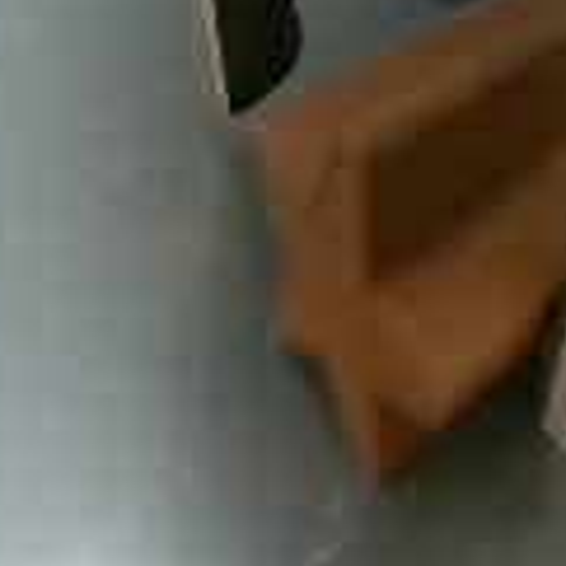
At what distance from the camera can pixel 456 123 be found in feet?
0.38

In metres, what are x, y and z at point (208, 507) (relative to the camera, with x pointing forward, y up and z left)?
(0.133, -0.031, 0.013)

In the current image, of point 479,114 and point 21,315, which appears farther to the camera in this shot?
point 21,315

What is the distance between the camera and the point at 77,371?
0.478 ft

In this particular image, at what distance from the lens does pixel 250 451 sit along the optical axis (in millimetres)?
139

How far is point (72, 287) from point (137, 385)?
0.076 ft

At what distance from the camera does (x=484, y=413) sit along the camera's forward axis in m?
0.14

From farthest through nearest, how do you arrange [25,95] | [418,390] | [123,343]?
[25,95], [123,343], [418,390]

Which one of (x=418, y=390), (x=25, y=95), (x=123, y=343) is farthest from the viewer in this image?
(x=25, y=95)

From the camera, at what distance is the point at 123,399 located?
0.14 m

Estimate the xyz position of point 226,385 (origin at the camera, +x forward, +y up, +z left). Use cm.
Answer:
(14.6, -1.5, 1.1)

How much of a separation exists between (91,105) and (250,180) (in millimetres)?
41

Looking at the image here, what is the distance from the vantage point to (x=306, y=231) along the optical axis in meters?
0.12

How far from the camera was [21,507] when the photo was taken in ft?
0.43

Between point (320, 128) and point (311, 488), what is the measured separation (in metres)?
0.05

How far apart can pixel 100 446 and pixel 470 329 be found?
70 mm

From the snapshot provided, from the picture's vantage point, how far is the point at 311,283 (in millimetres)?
128

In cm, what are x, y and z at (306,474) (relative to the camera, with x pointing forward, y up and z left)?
(13.7, -2.7, -0.5)

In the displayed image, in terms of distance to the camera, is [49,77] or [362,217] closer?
[362,217]

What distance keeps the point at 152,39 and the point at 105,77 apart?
1.5 centimetres

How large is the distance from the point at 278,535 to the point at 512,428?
5.0 centimetres

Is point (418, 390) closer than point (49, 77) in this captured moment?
Yes

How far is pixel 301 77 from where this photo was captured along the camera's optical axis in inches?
7.45
